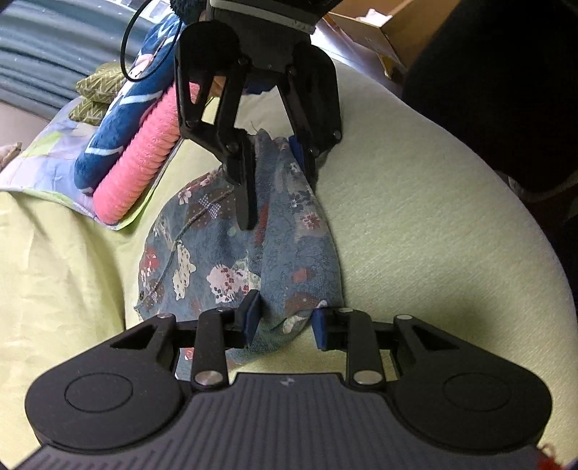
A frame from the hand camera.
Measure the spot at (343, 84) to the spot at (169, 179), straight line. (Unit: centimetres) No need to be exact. 41 cm
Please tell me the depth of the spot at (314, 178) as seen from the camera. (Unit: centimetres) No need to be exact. 20 cm
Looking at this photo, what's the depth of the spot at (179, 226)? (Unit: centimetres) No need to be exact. 21 cm
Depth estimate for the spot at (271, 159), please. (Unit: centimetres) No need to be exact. 19 cm
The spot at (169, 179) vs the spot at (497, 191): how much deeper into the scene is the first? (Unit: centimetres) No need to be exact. 39 cm
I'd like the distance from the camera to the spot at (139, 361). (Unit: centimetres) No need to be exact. 6 cm
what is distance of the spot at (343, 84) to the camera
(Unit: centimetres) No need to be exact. 22 cm
